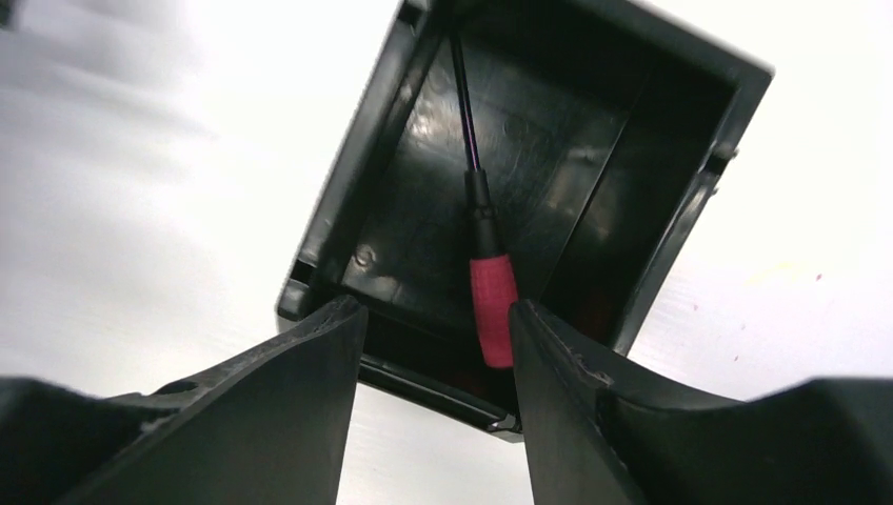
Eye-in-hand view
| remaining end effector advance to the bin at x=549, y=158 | 3.5 inches. |
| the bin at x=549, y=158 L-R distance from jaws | Right: 2.1 inches. |
